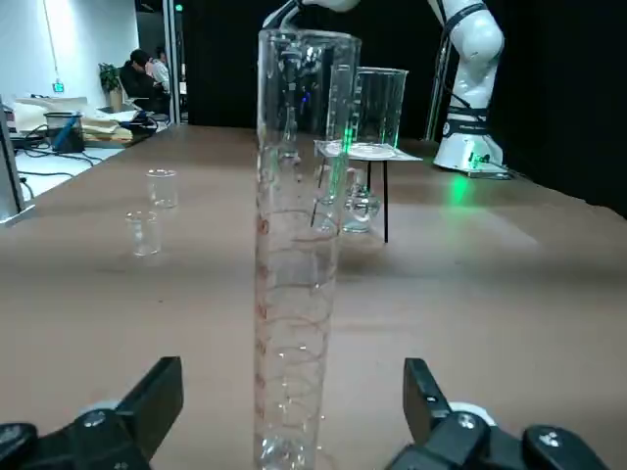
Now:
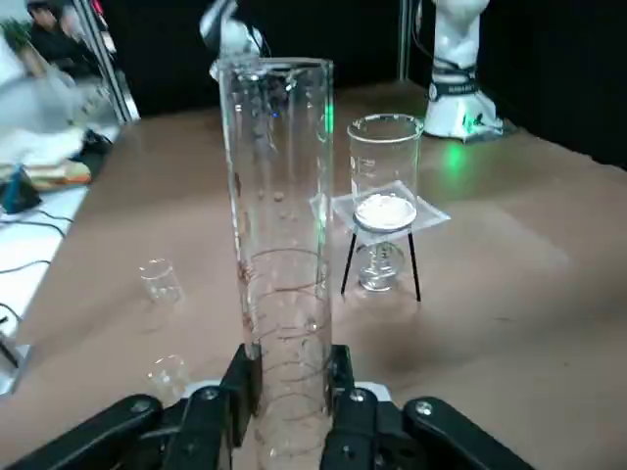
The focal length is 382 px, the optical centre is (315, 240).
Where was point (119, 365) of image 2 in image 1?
[103, 229]
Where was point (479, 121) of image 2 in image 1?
[485, 161]
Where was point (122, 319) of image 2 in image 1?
[119, 209]
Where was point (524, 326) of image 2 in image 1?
[480, 270]
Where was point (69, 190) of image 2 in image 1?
[109, 148]
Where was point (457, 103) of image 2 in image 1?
[466, 140]
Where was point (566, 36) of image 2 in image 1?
[568, 94]
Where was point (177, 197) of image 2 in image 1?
[200, 163]
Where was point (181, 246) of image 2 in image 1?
[190, 185]
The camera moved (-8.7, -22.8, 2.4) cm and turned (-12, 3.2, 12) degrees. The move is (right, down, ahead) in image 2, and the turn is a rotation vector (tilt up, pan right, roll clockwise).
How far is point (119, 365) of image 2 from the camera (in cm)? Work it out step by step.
Same point in image 1: (103, 229)
Lens distortion: small
Corrected for the turn = (103, 229) rotated by (12, -3.2, -12) degrees = (64, 196)
Disparity in y = 196 - 365 = -169 px
Pixels from centre = 196 - 240 = -44 px
Depth = (focal length * move down - pixels from centre * move ahead) / disparity = (382 * (-22.8) - (-44) * 2.4) / (-169) = (-8709.6 - (-105.6)) / (-169) = -8604 / (-169) = 50.9 cm
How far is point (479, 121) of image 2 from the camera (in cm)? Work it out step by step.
Same point in image 1: (485, 161)
Lens distortion: small
Corrected for the turn = (485, 161) rotated by (12, -3.2, -12) degrees = (443, 41)
Disparity in y = 41 - 121 = -80 px
Pixels from centre = 41 - 240 = -199 px
Depth = (focal length * move down - pixels from centre * move ahead) / disparity = (382 * (-22.8) - (-199) * 2.4) / (-80) = (-8709.6 - (-477.6)) / (-80) = -8232 / (-80) = 102.9 cm
